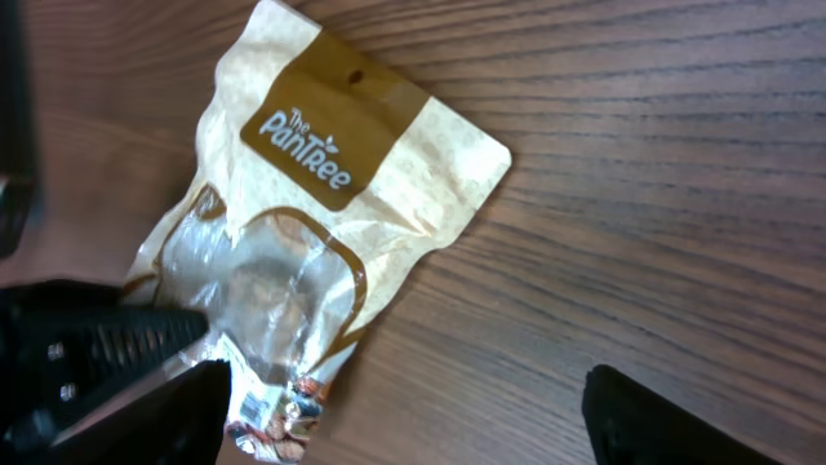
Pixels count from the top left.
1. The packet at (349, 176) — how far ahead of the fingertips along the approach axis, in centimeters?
12.0 centimeters
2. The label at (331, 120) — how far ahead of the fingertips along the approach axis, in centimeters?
13.1 centimeters
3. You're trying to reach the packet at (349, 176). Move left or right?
left
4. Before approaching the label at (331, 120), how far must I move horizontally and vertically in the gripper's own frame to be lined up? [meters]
left 0.038 meters / up 0.036 meters
